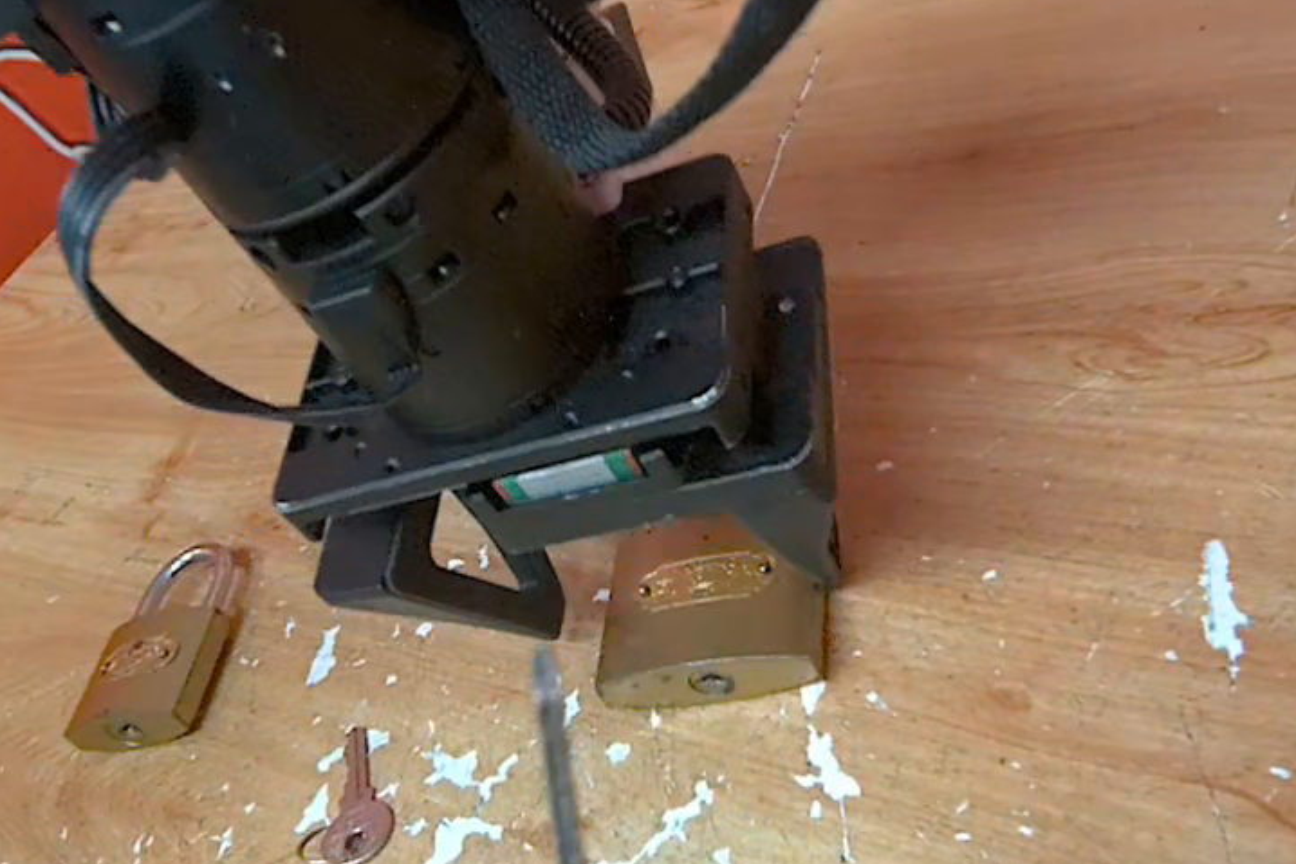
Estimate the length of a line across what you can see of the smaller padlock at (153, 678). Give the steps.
Physical size ≈ 7.7 cm
Edges: (120, 751), (216, 545)
Apparent size = sqrt((216 - 120)^2 + (751 - 545)^2) = 227 px
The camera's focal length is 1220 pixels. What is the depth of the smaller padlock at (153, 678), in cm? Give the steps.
Depth = focal length * physical size / apparent size = 1220 * 7.7 / 227 = 41.4 cm
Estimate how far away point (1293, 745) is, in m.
0.232
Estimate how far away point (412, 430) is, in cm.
23.0
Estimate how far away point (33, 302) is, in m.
0.718
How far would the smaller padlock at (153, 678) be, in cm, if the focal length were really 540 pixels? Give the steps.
Depth = focal length * physical size / apparent size = 540 * 7.7 / 227 = 18.3 cm
